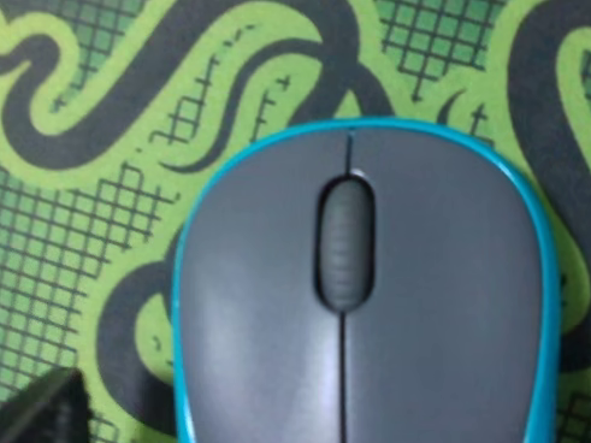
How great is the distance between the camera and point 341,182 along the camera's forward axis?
10.9 cm

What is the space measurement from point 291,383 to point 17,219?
70mm

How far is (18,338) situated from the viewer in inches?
5.62

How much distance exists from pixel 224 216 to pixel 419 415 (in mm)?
41

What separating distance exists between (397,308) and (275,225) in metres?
0.022

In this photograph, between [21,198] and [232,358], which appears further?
[21,198]

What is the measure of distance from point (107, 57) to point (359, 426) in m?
0.082

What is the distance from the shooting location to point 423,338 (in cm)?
9.9

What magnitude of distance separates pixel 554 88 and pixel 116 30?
7.8 centimetres

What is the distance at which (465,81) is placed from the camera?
12.4 cm

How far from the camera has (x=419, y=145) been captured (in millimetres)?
110

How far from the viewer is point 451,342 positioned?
0.325ft

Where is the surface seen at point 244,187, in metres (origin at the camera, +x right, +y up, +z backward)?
(-0.008, 0.005, -0.112)

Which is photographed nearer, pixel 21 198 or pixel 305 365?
pixel 305 365

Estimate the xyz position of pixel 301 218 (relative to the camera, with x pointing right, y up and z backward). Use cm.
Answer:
(0.1, 0.0, -10.7)

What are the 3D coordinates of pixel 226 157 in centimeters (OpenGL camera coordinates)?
(-1.3, 1.2, -13.3)

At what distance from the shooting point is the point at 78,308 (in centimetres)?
14.0

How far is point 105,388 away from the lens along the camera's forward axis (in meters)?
0.140

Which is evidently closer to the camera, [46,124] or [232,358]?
[232,358]

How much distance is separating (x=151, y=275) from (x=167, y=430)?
30 mm

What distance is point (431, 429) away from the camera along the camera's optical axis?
9.8cm
